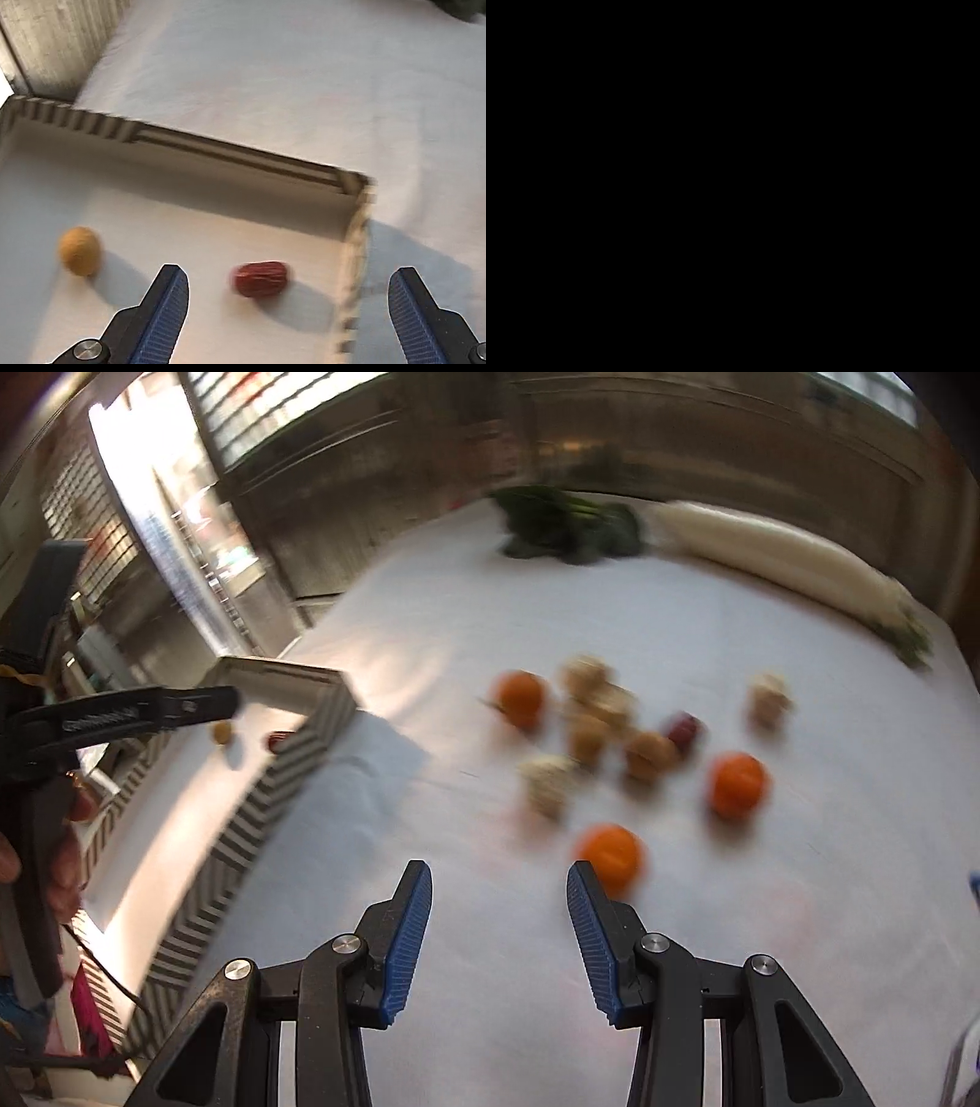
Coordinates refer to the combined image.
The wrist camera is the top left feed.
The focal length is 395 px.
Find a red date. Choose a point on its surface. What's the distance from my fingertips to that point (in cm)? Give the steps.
Where the fingertips would meet: pixel (285, 283), depth: about 13.1 cm
Red date: pixel (261, 280), depth: about 17.8 cm
Ahead = object depth - fingertip depth = 17.8 - 13.1 = 4.7 cm
Right of the fingertips: about -1.1 cm
Down from the fingertips: about 1.1 cm
Distance = sqrt(ahead^2 + right^2 + down^2) = sqrt(4.7^2 + (-1.1)^2 + 1.1^2) = 5.0 cm
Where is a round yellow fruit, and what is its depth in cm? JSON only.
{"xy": [80, 251], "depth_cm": 17.1}
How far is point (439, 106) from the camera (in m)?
0.271
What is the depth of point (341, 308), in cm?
18.2
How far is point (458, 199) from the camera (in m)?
0.234
